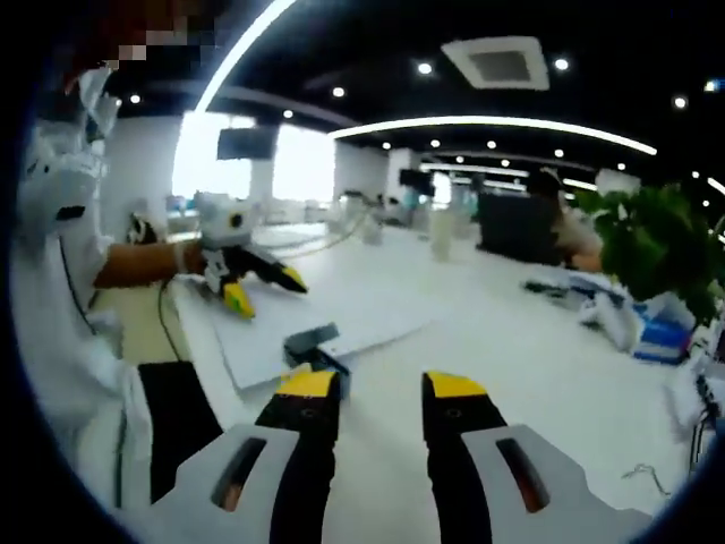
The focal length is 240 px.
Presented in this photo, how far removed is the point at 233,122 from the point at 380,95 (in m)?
2.85

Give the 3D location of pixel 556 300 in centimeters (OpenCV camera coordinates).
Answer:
(36.2, 7.5, 38.2)

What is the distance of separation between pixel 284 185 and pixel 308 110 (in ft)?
5.42

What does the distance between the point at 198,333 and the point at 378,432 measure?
8.19 inches

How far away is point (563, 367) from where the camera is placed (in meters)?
0.18

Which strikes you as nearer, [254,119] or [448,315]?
[448,315]

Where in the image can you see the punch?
(315,346)

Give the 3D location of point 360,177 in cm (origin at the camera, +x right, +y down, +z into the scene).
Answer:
(-42.5, -228.0, 607.2)

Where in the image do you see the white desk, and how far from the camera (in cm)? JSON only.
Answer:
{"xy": [544, 351], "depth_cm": 21.8}

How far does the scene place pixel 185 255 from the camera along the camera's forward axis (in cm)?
30.8

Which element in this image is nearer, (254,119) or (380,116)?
(254,119)

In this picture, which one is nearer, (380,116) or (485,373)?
(485,373)

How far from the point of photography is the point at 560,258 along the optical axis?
734 mm

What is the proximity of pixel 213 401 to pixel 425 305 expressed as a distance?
294mm

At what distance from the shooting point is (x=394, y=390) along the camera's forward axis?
6.75 inches

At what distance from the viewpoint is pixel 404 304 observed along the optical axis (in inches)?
13.42

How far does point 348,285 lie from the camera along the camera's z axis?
1.321ft

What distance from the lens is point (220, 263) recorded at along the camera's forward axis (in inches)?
10.77

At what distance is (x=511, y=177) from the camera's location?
491.7cm
